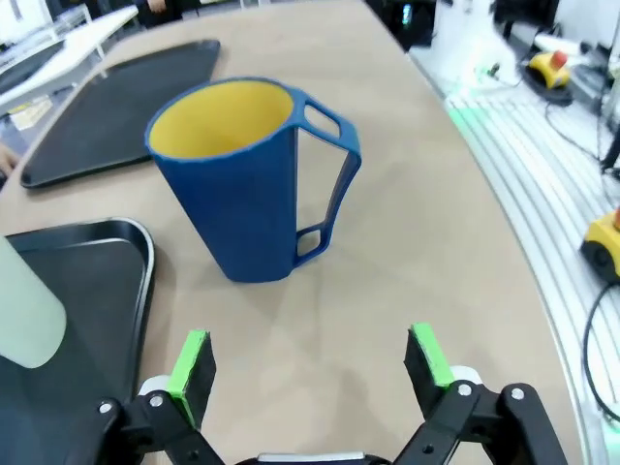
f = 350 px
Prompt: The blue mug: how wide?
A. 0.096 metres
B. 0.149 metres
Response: A.

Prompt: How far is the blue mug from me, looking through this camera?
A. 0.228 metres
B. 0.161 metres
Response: B.

